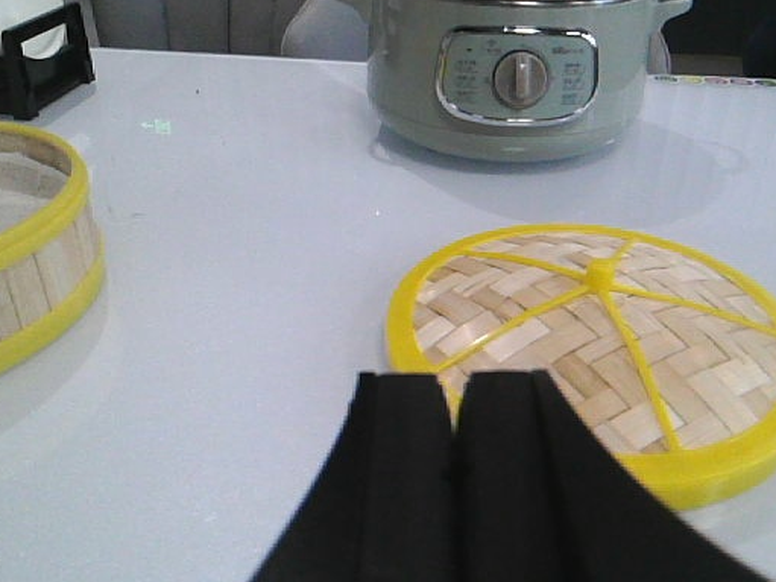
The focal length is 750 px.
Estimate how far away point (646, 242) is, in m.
0.472
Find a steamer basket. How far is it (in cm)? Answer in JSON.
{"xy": [34, 246], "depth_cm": 37.6}
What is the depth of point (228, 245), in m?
0.490
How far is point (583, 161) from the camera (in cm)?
63.3
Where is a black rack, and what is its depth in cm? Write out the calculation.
Position in the image: (14, 84)
Endpoints: (9, 28), (42, 106)
Size in the image = √((42 − 9)² + (106 − 28)²) = 85 px
Real size ≈ 7.7 cm
Distance from the camera = focal length × real size / size in the image = 750 × 7.7 / 85 = 67.9 cm
